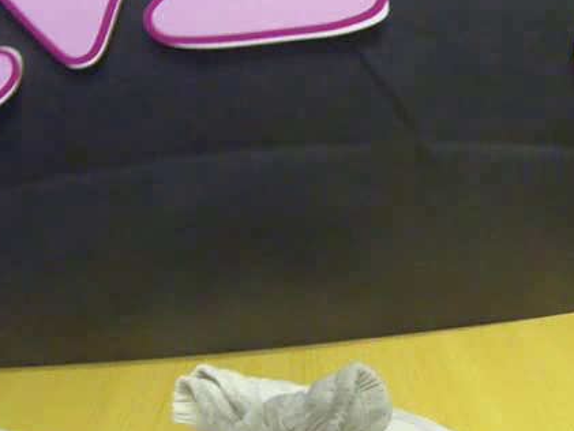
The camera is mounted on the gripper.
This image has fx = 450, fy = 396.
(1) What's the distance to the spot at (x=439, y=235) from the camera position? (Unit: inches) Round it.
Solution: around 16 inches
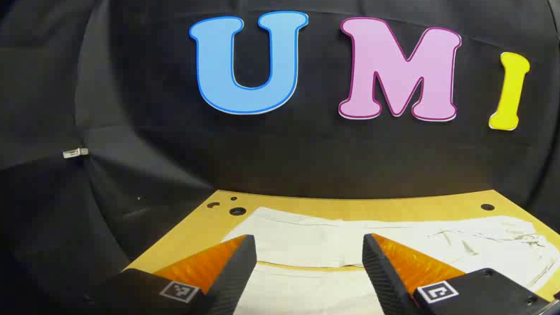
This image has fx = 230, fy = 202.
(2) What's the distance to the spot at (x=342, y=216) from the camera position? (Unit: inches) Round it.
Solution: around 25 inches
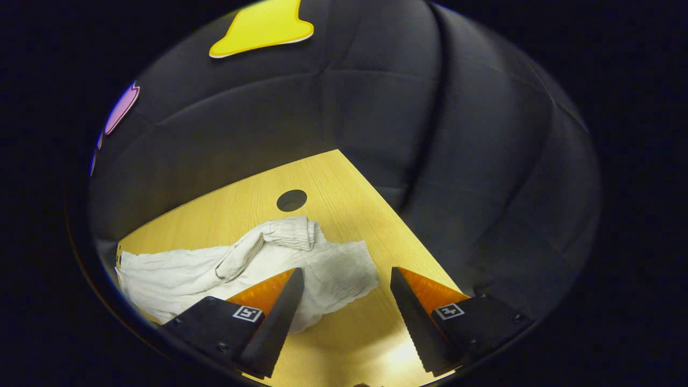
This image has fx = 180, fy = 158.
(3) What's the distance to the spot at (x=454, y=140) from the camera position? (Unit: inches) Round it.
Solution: around 13 inches
